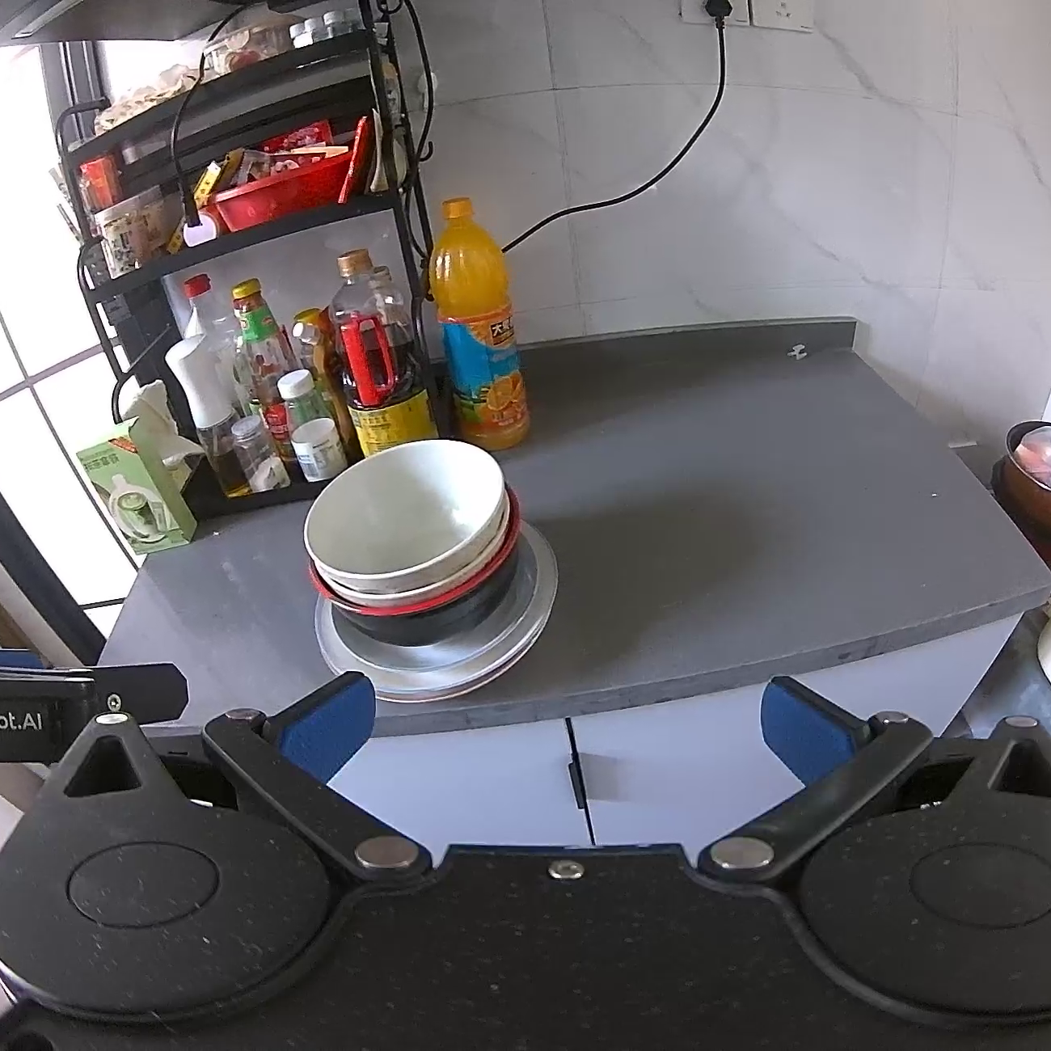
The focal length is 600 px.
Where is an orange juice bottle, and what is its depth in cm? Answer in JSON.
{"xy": [476, 325], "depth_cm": 59.2}
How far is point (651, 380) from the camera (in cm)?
79.5
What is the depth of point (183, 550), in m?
0.629
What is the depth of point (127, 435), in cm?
52.6
